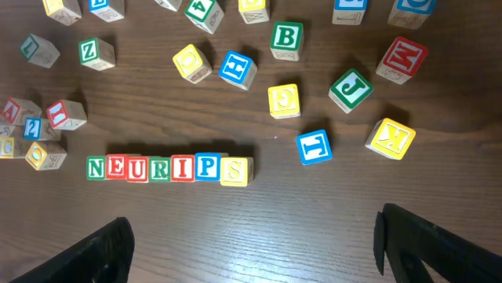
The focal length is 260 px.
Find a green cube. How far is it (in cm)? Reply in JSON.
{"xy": [351, 90], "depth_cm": 24.6}
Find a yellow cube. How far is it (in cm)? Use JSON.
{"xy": [391, 137], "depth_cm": 23.5}
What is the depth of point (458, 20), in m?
0.252
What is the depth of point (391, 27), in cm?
26.7
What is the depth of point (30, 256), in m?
0.377
